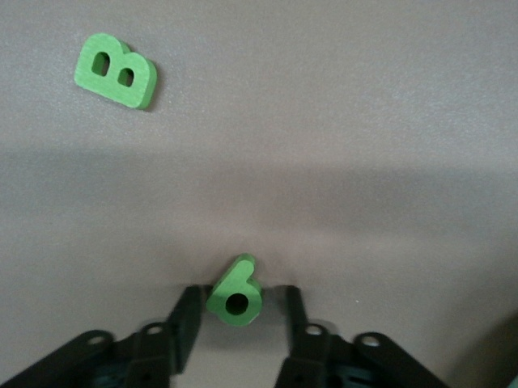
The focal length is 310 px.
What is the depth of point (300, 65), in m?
0.137
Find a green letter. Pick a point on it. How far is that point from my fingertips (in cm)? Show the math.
Where the fingertips would meet: pixel (241, 315), depth ≈ 16.4 cm
Green letter: pixel (112, 72), depth ≈ 13.2 cm
Ahead = object depth - fingertip depth = 13.2 - 16.4 = -3.2 cm
Right of the fingertips ≈ -5.3 cm
Down from the fingertips ≈ -11.5 cm
Total distance = √(ahead² + right² + down²) = √((-3.2)² + (-5.3)² + (-11.5)²) = 13.1 cm
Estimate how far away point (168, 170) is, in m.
0.147
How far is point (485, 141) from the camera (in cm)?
14.0
